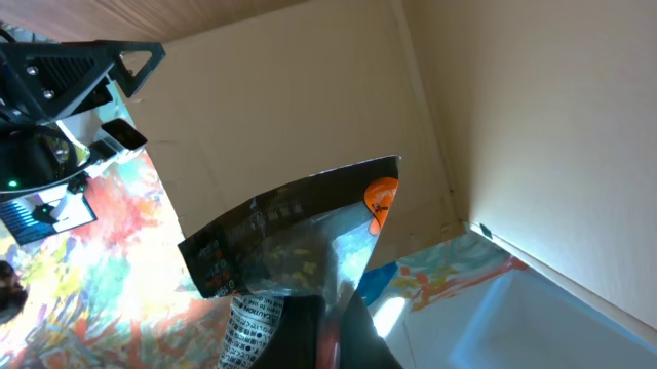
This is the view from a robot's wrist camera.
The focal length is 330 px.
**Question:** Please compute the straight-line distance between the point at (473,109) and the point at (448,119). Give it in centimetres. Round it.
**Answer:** 13

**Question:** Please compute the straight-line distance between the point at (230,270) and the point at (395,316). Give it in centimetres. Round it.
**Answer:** 305

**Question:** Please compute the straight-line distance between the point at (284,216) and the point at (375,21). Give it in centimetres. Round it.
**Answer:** 93

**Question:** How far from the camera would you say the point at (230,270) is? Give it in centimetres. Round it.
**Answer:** 10

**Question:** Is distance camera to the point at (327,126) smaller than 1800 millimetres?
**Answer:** yes

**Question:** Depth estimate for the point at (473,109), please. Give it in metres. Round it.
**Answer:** 0.76

